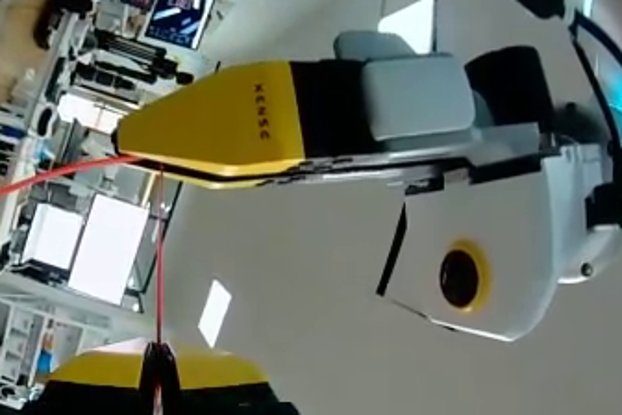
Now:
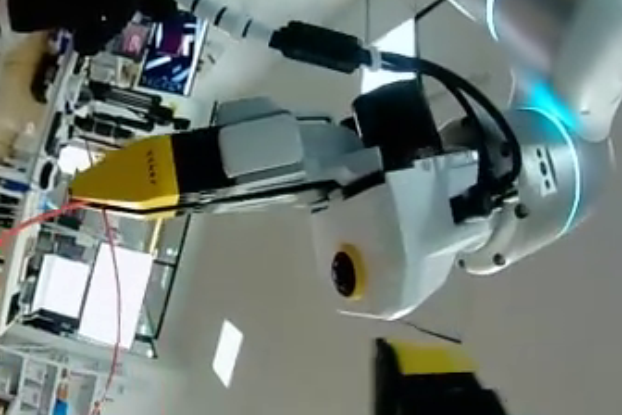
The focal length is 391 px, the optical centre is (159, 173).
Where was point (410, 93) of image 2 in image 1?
[531, 64]
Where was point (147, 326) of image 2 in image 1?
[135, 281]
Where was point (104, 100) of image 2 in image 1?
[107, 49]
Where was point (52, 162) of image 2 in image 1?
[51, 108]
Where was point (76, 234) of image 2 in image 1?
[71, 183]
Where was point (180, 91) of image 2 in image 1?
[188, 44]
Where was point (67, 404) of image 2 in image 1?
[52, 355]
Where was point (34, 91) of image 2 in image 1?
[36, 37]
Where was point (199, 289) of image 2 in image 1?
[190, 247]
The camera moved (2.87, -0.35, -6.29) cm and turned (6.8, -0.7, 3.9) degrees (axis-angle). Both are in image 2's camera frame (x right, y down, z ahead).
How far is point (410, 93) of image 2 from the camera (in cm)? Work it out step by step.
In image 1: (531, 64)
Lens distortion: too large to triangulate
Depth by eye ≈ 17.3 cm
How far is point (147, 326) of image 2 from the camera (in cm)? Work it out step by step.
In image 1: (135, 281)
Lens distortion: too large to triangulate
Depth by eye ≈ 628.6 cm
